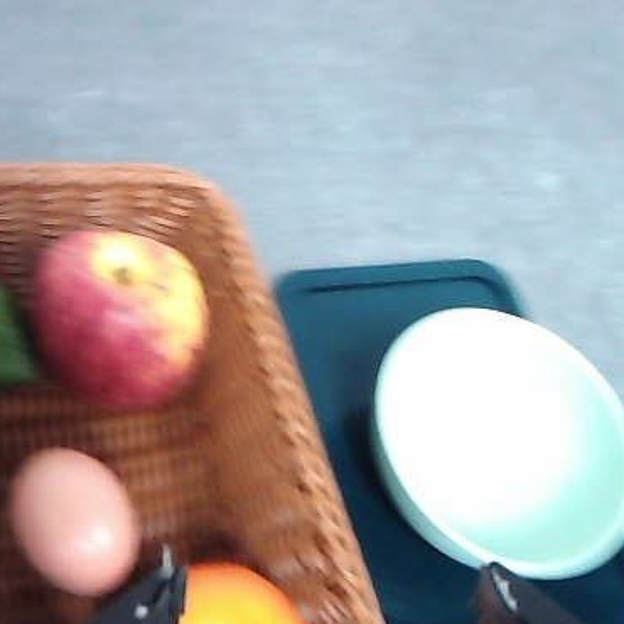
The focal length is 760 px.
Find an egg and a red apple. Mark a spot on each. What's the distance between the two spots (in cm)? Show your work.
Egg: at (71, 513), depth ≈ 29.5 cm
Red apple: at (120, 311), depth ≈ 30.6 cm
Difference in the image plane ≈ 8.1 cm
Depth difference = 30.6 - 29.5 = 1.1 cm
Distance = √(difference in the image plane² + depth difference²) = √(8.1² + 1.1²) = 8.2 cm
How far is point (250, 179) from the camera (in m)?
0.468
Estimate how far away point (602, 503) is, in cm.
38.9
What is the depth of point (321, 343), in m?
0.430
